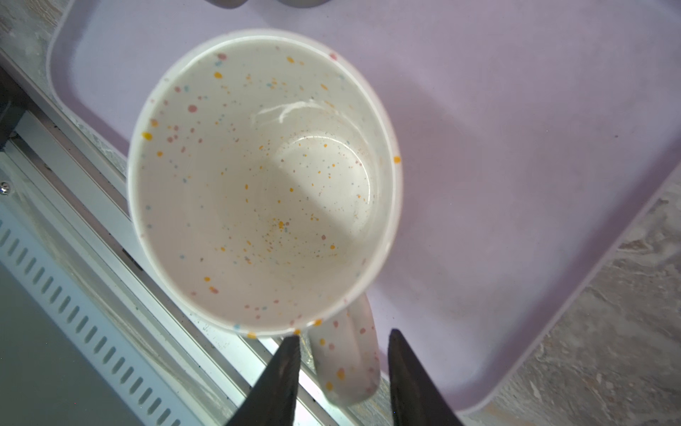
What is the distance between the camera and pixel (417, 331), in meters? Just the number.
0.163

In three-dimensional space, how far apart are pixel (555, 357) and pixel (473, 52), in meters? Just the number.
0.192

Say the depth of pixel (555, 357). Report lengths in meters. Just the number.
0.156

Does pixel (473, 52) lie beyond 0.09 meters of the camera? Return a boolean.
True

how far away is pixel (358, 31) from pixel (182, 35)
Report lengths in meters. Just the number.
0.130

